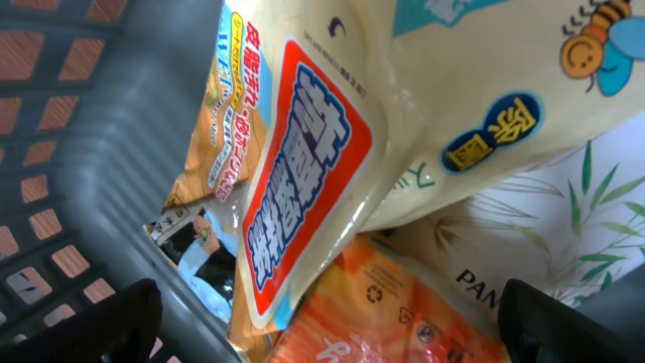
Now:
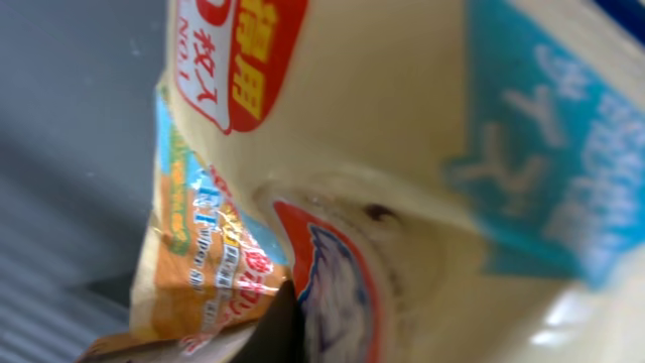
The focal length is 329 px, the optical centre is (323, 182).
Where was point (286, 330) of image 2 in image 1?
on the gripper
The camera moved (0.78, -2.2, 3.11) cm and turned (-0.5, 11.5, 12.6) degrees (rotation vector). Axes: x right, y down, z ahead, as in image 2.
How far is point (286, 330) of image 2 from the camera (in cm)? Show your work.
In image 1: it moves with the camera, so can't triangulate
Depth by eye ≈ 6.9 cm
